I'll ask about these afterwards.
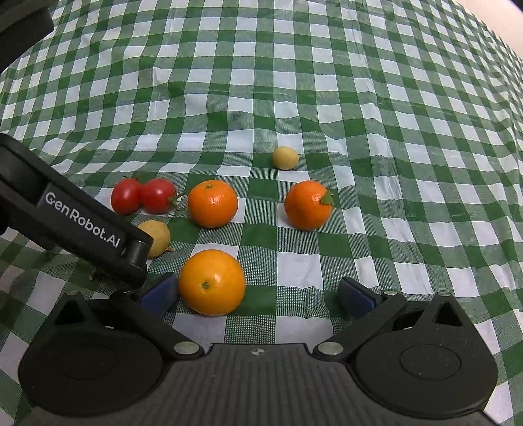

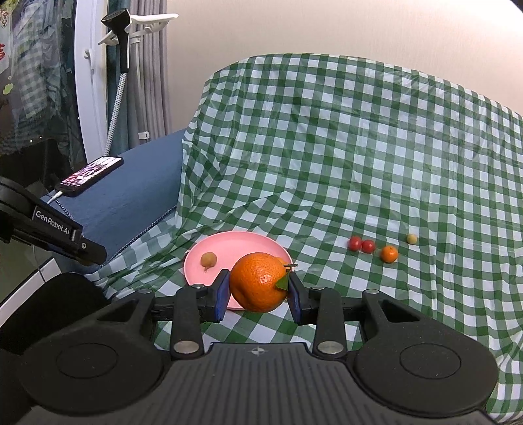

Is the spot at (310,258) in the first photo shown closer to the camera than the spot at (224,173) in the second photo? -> yep
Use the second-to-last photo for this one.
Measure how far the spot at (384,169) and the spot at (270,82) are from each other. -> approximately 19.8 cm
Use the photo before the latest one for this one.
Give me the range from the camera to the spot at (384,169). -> approximately 25.0 cm
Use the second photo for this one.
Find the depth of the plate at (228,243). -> approximately 50.7 cm
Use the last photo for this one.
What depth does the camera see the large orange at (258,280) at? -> approximately 12.5 cm
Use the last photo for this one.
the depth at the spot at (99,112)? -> approximately 92.7 cm
